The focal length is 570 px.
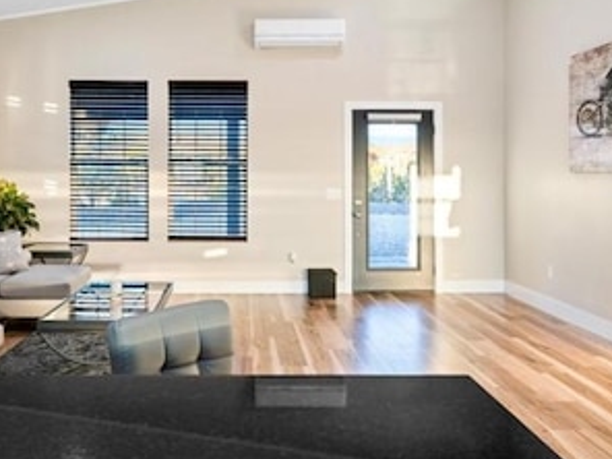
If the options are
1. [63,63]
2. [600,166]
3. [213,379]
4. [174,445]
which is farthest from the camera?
[63,63]

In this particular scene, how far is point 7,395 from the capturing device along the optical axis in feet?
3.16

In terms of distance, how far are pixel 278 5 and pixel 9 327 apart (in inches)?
168

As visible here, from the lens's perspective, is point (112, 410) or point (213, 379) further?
point (213, 379)

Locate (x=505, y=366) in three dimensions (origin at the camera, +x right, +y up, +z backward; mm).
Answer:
(1315, -911, -4236)

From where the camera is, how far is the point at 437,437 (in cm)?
92

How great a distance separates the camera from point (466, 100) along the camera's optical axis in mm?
6534

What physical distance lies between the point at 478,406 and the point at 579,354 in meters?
3.94

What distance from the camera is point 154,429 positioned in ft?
2.86

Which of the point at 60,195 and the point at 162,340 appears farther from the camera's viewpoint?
the point at 60,195

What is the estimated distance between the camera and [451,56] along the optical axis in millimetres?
6473

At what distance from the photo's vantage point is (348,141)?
21.1 feet

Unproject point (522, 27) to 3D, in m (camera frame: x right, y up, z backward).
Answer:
(2.20, 2.11, -6.14)

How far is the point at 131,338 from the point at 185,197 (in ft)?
16.7

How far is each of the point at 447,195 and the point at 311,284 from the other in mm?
1829

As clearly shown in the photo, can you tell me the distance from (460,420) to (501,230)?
606 cm

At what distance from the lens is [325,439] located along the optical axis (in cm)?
88

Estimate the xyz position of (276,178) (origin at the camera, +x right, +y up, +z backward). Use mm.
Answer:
(-364, 579, -6385)

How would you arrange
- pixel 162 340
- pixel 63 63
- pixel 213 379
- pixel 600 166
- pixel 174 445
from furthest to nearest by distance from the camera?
pixel 63 63
pixel 600 166
pixel 162 340
pixel 213 379
pixel 174 445

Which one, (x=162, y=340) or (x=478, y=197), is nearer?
(x=162, y=340)

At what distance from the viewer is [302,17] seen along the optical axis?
6241mm

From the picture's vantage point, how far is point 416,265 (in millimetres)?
6761

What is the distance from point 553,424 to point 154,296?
263 centimetres
